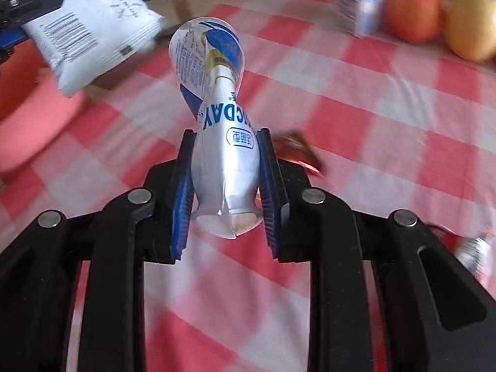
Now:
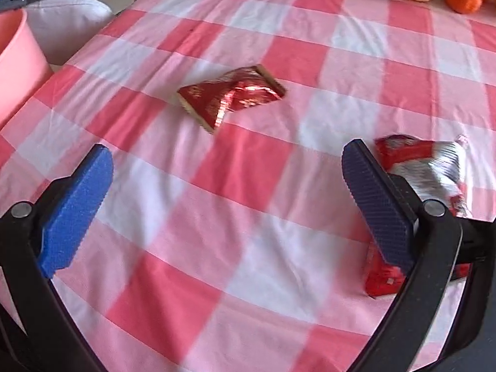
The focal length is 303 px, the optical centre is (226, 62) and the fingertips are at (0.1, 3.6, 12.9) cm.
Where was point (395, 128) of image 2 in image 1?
[427, 211]
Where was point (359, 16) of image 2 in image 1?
[407, 76]
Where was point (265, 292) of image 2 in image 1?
[275, 359]
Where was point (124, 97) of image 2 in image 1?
[161, 150]
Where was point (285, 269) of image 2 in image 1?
[296, 342]
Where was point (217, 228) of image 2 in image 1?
[239, 297]
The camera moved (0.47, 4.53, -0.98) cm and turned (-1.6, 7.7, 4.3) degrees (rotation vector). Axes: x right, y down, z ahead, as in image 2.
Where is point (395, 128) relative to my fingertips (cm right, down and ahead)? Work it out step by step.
In image 1: (427, 211)
Lens distortion: too large to triangulate
Estimated depth ≈ 20.1 cm
Right of the camera ≈ 12.8 cm
Down from the camera ≈ 5.0 cm
From the fingertips = (right, down, depth) - fingertips = (12.8, 5.0, 20.1) - (0.1, 3.6, 12.9) = (12.7, 1.4, 7.2) cm
Between the fingers? no
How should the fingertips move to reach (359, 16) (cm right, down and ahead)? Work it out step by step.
In image 1: (407, 76)
Lens distortion: too large to triangulate
Estimated depth ≈ 30.8 cm
Right of the camera ≈ 14.6 cm
Down from the camera ≈ -5.1 cm
From the fingertips = (right, down, depth) - fingertips = (14.6, -5.1, 30.8) - (0.1, 3.6, 12.9) = (14.5, -8.7, 17.9) cm
Between the fingers? no
